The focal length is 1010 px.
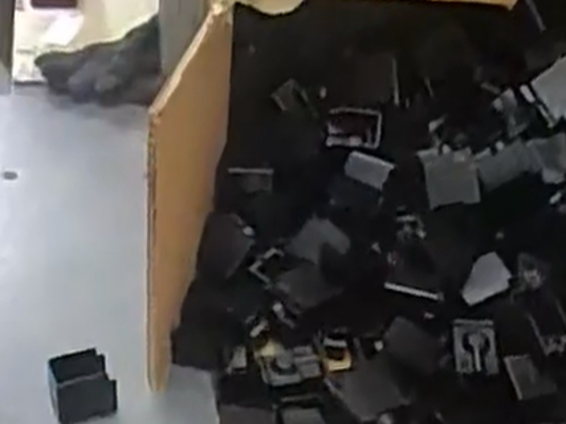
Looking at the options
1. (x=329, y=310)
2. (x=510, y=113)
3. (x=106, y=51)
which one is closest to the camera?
(x=329, y=310)

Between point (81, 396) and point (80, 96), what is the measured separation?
0.46 metres

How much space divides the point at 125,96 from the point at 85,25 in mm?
273

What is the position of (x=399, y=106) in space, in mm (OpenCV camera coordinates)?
(91, -82, 789)

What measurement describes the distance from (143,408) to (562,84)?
37.4 cm

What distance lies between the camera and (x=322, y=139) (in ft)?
2.61

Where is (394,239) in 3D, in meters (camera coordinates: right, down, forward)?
(0.080, 0.020, 0.724)

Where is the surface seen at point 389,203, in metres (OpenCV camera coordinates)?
(0.076, -0.006, 0.722)

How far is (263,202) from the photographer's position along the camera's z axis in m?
0.76

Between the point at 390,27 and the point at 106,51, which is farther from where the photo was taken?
the point at 106,51

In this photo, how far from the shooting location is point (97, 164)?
36.98 inches

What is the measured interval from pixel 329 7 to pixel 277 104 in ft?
0.30

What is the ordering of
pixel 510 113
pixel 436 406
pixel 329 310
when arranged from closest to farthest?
pixel 436 406 → pixel 329 310 → pixel 510 113

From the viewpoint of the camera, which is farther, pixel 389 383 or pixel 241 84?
pixel 241 84

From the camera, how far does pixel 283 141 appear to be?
2.677 ft

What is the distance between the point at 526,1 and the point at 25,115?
0.51 meters

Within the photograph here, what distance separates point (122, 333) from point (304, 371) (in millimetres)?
137

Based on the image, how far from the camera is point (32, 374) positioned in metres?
0.65

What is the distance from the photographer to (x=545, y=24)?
30.53 inches

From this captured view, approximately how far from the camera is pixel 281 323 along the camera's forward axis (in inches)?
26.89

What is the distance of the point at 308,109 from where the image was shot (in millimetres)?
793

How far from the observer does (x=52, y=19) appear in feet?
4.17

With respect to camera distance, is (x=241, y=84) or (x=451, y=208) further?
(x=241, y=84)
